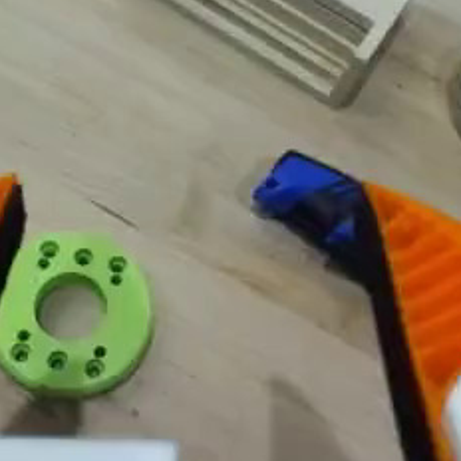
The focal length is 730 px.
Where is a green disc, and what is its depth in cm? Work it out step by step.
Pixel: (64, 368)
Endpoints: (56, 396), (96, 236)
Size in the image = √((96 − 56)² + (396 − 236)²) = 165 px
True size ≈ 8.6 cm
Depth = focal length × true size / size in the image = 730 × 8.6 / 165 = 38.0 cm
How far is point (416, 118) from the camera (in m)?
0.50
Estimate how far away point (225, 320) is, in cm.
40.9
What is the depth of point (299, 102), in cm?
49.1
